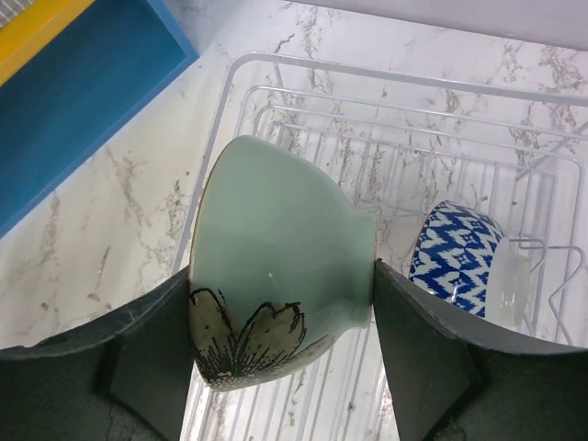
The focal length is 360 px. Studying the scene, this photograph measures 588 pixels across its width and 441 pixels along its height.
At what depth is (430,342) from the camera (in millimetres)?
85

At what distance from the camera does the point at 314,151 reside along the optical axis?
0.383 metres

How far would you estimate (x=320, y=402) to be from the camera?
0.339 m

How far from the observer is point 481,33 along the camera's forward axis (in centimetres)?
37.7

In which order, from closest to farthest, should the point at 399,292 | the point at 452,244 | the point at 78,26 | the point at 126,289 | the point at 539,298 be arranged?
the point at 399,292
the point at 452,244
the point at 539,298
the point at 126,289
the point at 78,26

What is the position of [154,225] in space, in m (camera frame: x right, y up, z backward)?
(-0.152, -0.005, -0.396)

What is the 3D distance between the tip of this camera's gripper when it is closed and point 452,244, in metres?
0.133

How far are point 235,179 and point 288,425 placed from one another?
29.4 centimetres

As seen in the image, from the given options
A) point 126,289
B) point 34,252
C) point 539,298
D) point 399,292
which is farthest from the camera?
point 34,252

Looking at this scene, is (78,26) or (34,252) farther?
(78,26)

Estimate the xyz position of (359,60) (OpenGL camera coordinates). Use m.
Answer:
(0.074, 0.177, -0.392)

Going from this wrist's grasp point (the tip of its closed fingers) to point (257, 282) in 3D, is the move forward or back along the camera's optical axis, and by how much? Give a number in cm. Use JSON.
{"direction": "back", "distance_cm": 2.4}

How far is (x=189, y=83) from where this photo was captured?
1.379 feet

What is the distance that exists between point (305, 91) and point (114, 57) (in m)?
0.243

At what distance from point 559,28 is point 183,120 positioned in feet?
1.302

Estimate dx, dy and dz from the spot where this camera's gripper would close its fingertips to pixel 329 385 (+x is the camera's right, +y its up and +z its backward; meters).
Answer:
(0.037, -0.136, -0.192)

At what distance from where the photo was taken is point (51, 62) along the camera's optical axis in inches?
17.57

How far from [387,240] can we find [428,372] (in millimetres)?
276

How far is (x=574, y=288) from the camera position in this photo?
32.3 centimetres

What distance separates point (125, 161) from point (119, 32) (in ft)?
0.537

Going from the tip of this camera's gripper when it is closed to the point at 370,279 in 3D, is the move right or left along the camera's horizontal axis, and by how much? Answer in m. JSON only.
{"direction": "right", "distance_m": 0.033}

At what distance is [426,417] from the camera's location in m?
0.088

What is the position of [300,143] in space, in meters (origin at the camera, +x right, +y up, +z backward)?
(0.009, 0.083, -0.387)

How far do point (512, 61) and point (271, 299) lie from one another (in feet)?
1.269

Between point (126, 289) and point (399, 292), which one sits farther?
point (126, 289)

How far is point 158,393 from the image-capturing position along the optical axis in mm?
96

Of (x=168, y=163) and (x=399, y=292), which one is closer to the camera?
(x=399, y=292)
